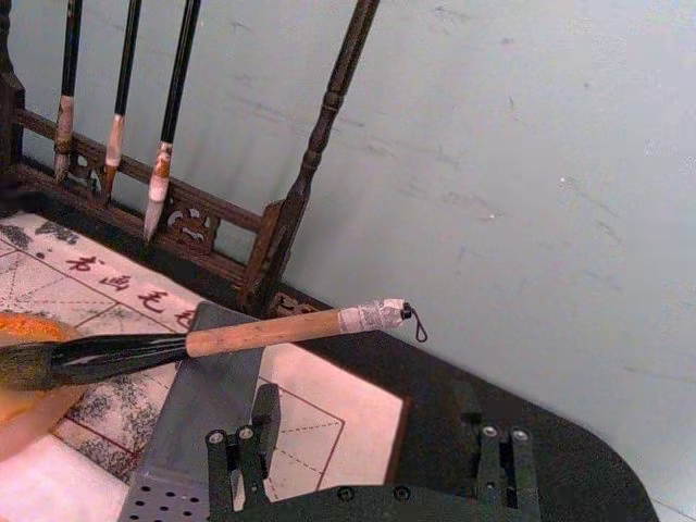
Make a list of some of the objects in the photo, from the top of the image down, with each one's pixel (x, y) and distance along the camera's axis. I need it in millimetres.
- large calligraphy brush: [62, 139]; 315 mm
- large calligraphy brush: [113, 154]; 313 mm
- large calligraphy brush: [160, 177]; 308 mm
- dark wooden brush rack: [191, 216]; 334 mm
- large calligraphy brush: [50, 364]; 226 mm
- orange bowl: [25, 417]; 224 mm
- calligraphy practice mat: [337, 426]; 313 mm

